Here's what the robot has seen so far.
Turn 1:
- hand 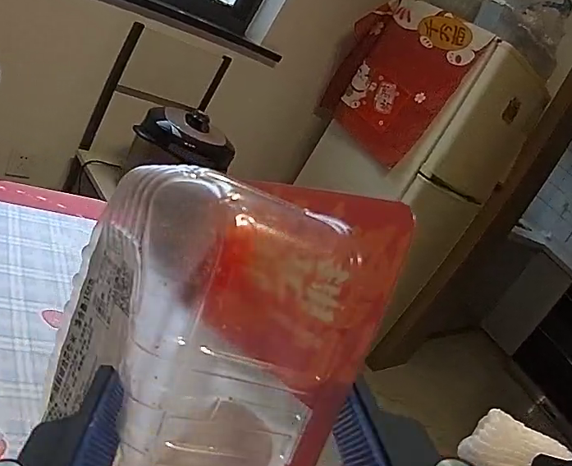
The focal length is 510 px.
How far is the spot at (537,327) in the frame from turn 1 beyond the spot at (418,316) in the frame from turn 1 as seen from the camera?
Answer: ~3.1 ft
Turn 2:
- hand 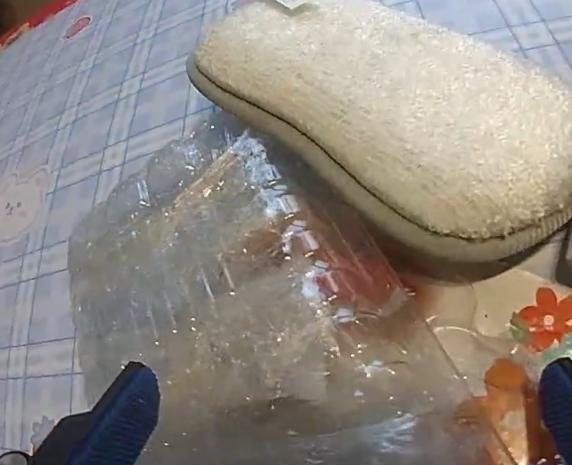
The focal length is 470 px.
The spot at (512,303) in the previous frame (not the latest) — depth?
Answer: ~10.3 ft
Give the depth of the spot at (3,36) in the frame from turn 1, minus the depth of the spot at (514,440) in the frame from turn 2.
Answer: 3.3 ft
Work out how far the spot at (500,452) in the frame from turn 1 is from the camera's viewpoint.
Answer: ~1.3 ft
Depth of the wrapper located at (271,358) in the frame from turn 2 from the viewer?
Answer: ~0.4 ft
